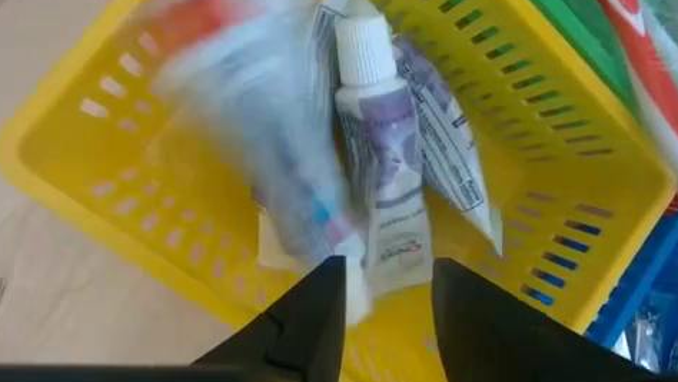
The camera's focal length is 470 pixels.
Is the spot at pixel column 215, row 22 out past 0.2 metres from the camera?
no
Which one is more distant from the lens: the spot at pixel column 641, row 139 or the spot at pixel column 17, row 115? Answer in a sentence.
Ranking the spot at pixel column 641, row 139 and the spot at pixel column 17, row 115 by depth, the farther comes out as the spot at pixel column 641, row 139.
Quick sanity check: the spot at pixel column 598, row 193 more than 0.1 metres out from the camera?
yes
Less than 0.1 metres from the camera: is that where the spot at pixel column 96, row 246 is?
no
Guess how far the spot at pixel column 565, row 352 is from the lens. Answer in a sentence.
The estimated depth of the spot at pixel column 565, row 352 from the camera is 0.062 metres.
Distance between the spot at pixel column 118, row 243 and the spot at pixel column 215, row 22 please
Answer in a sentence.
From the spot at pixel column 118, row 243 to the spot at pixel column 215, row 22 it is 0.057 metres.
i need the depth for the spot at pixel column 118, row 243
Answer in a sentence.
From the lens, the spot at pixel column 118, row 243 is about 0.106 metres away.
